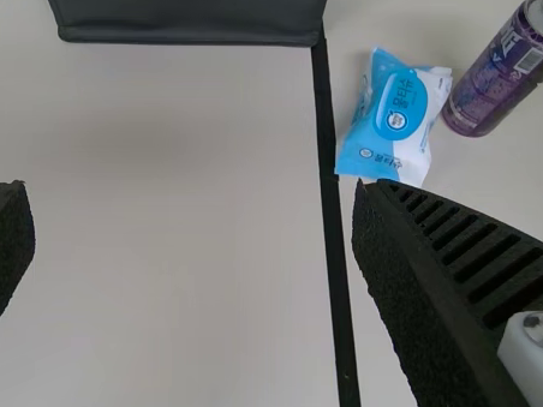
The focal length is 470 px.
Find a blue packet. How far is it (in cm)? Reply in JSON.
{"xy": [401, 99], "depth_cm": 44.5}
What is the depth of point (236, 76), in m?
0.521
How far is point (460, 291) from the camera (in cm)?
7.6
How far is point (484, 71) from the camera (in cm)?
42.4
